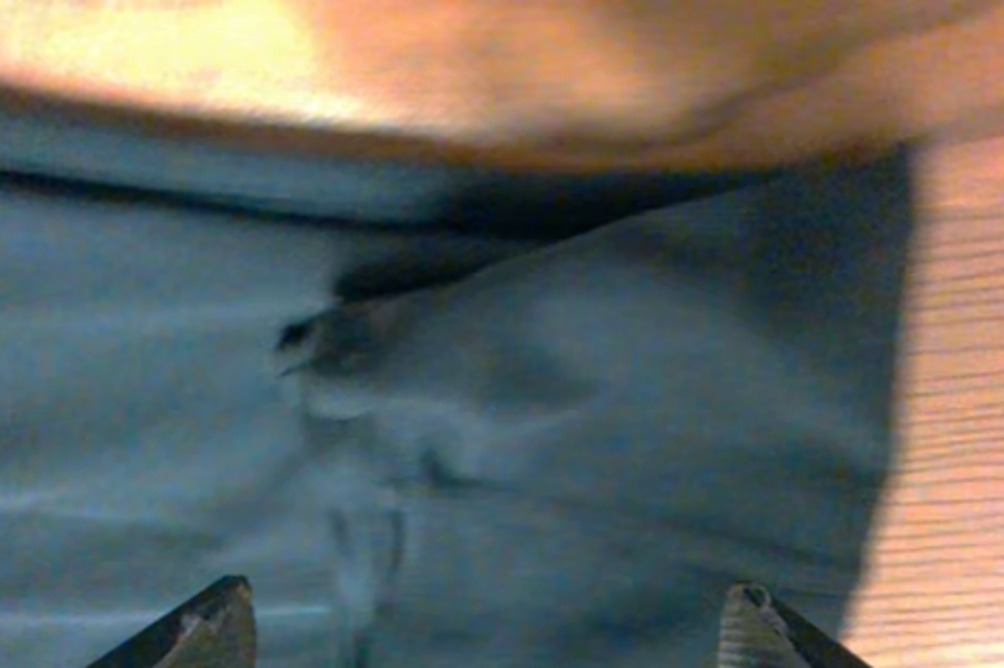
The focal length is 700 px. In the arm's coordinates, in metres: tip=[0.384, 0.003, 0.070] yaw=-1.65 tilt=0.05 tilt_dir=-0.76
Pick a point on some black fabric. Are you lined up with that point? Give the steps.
Black fabric: pixel (479, 402)
Going straight down, the gripper lands at: (481, 424)
Gap right in the picture ≈ 0.000 m
Gap up in the picture ≈ 0.005 m
Picture right, in the arm's axes = (cos(yaw), sin(yaw)) = (cos(-1.65), sin(-1.65)) = (-0.079, -0.997)
Picture up, in the arm's axes = (-sin(yaw), cos(yaw)) = (0.997, -0.079)
Move = gap right × picture right + gap up × picture up = 0.000 × (-0.079, -0.997) + 0.005 × (0.997, -0.079) = (0.005, 0.000) m
Goal = tip + move = (0.384, 0.003) + (0.005, 0.000) = (0.389, 0.003) m
Distance to move = √(0.005² + 0.000²) = 0.005 m
Lined up (within 0.02 m)? 0.005 < 0.02, so yes
